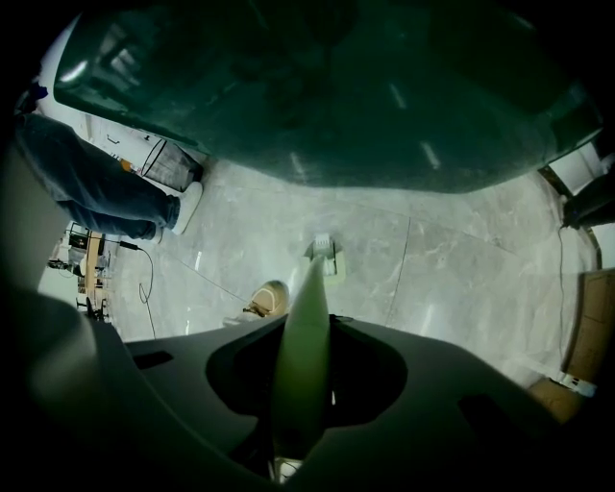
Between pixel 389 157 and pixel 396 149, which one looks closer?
pixel 396 149

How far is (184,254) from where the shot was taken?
57.5 centimetres

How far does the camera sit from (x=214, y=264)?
511 millimetres

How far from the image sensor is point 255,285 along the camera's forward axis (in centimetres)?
45.4

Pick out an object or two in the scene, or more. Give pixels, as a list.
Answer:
- handle [299, 345]

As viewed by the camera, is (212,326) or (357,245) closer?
(357,245)

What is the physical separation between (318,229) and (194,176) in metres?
0.738

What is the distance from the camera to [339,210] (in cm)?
42.4

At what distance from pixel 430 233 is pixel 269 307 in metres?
0.502

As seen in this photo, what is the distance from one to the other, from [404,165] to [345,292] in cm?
34.2

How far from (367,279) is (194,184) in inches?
33.62

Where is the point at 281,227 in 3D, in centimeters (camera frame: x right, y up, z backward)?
(-9.0, 5.5, -46.2)

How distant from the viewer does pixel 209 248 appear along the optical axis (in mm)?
532

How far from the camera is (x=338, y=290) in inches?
15.33

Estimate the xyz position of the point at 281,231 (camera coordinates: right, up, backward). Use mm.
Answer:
(-89, 43, -460)

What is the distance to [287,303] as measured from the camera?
41.4 cm

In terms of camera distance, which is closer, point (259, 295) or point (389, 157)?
point (389, 157)

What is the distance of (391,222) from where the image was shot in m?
0.381
